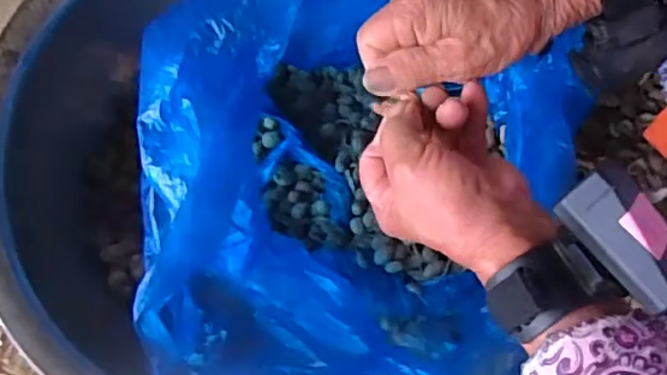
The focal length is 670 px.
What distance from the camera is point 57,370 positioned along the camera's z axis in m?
0.494

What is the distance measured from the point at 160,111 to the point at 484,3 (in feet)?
0.689

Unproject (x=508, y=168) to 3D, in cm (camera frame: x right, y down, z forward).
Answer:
(9.5, -1.0, 35.4)

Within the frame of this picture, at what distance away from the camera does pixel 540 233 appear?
12.77 inches

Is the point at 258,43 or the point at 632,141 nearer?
the point at 258,43

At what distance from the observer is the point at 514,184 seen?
346 millimetres

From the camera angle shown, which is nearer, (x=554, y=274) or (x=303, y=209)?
(x=554, y=274)

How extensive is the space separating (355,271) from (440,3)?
25.4 cm

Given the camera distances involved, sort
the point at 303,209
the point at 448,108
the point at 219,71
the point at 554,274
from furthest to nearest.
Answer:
the point at 303,209, the point at 219,71, the point at 448,108, the point at 554,274

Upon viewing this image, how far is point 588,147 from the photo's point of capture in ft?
2.248

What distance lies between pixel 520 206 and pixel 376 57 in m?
0.116

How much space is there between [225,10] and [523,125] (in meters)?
0.235

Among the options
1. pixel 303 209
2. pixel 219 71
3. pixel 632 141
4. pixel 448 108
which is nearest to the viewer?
pixel 448 108

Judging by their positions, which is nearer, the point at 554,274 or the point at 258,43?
the point at 554,274

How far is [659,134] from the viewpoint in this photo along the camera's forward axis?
0.496 meters

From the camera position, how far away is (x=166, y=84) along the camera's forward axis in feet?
1.426

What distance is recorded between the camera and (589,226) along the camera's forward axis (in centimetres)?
30.3

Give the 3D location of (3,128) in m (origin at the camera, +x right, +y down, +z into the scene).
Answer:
(-0.259, -0.047, 0.560)

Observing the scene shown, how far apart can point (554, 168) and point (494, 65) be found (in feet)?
0.458

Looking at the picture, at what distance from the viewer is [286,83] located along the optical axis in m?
0.647

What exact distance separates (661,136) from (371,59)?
259 mm

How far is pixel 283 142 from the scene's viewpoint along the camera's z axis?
0.599 m

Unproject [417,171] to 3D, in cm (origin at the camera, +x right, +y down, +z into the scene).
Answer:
(4.5, -0.8, 34.7)
